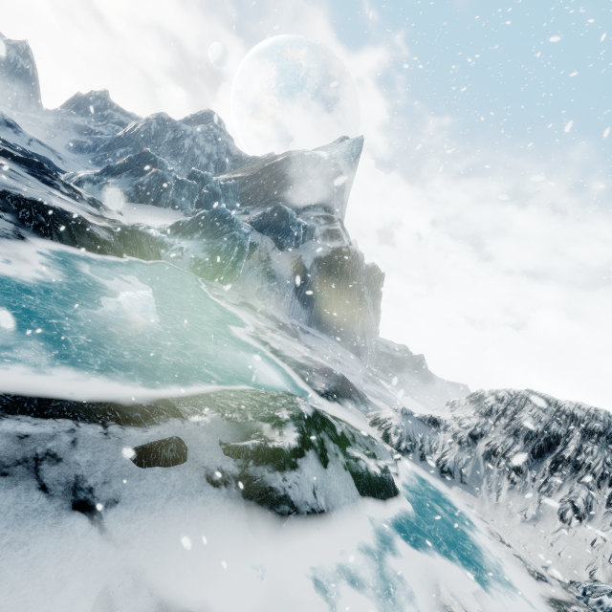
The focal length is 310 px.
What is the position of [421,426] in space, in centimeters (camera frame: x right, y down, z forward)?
(465, 485, 1236)

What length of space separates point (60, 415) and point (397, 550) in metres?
6.20

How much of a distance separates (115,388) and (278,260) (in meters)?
26.7

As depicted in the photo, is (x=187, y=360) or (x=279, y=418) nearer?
(x=279, y=418)

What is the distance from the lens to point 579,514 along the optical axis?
9.91 metres

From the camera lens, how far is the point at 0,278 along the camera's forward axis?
7074mm

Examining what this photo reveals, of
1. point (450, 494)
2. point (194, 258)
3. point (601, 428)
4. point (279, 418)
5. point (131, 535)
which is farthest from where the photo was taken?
point (194, 258)

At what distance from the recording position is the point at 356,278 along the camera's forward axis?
36.4m

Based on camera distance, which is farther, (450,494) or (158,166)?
(158,166)

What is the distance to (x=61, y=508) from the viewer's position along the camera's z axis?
3047 mm

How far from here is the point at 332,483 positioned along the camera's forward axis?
5.99 metres

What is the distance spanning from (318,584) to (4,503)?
3791 mm

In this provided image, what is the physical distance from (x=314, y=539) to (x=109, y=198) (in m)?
33.9

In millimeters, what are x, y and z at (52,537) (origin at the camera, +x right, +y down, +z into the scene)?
(-2353, 2149, 2836)

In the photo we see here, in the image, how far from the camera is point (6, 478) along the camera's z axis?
293cm

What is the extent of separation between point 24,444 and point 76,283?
7.43 m

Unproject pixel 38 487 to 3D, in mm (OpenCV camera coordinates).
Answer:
(-2666, 1808, 3053)

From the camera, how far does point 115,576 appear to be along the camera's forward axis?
115 inches

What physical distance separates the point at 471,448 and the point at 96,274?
51.2 feet

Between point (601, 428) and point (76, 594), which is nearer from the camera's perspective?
point (76, 594)

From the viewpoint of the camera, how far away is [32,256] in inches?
352

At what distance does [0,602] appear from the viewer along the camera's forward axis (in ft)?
7.71

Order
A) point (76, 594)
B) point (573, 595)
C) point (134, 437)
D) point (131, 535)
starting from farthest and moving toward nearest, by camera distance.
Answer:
1. point (573, 595)
2. point (134, 437)
3. point (131, 535)
4. point (76, 594)
